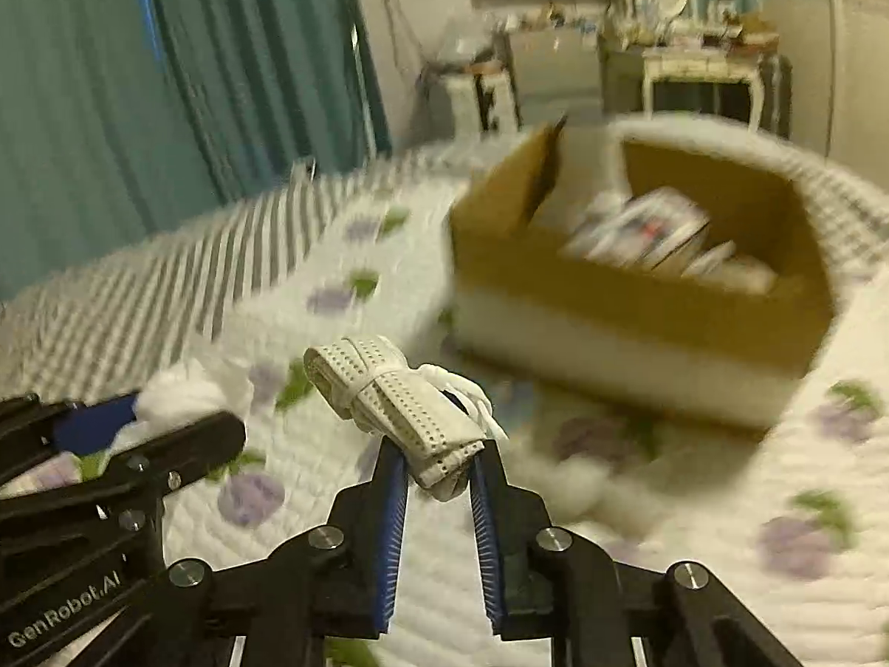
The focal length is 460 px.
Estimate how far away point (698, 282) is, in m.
0.178
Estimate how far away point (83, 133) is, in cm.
97.7
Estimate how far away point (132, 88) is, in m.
1.260
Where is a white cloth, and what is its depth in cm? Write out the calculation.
Location: (366, 382)
Opposite edges: (373, 434), (431, 365)
Size in pixels = √((431 - 373)² + (434 - 365)²) = 90 px
Actual size ≈ 2.6 cm
Distance = focal length · actual size / size in pixels = 460 · 2.6 / 90 = 13.3 cm
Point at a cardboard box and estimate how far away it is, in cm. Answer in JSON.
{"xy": [642, 338], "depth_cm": 21.1}
